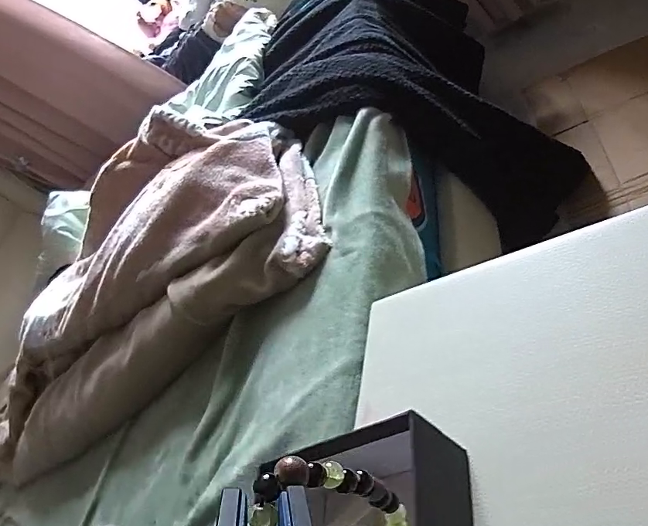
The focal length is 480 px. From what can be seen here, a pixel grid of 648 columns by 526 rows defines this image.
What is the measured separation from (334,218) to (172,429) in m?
0.286

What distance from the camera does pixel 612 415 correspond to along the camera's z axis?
0.189 meters

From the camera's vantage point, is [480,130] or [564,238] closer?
[564,238]

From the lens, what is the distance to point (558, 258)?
0.869ft

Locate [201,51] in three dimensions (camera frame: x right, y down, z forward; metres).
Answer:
(-0.421, -0.828, 1.650)

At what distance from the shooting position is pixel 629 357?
0.653 ft

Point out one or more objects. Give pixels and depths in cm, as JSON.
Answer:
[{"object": "table", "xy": [561, 330], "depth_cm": 23.7}]

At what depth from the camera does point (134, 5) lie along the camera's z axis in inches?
87.84

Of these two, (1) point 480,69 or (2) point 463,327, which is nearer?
(2) point 463,327

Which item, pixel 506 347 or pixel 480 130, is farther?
pixel 480 130

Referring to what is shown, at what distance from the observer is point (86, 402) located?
0.575 metres

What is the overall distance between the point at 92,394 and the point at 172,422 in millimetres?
167

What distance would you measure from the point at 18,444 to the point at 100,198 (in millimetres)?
606

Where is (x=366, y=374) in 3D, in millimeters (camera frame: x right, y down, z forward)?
(30, 76, 324)

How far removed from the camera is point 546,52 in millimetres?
1160

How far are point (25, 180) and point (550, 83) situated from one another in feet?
7.613

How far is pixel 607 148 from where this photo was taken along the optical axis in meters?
0.843

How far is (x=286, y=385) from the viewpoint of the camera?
384 mm
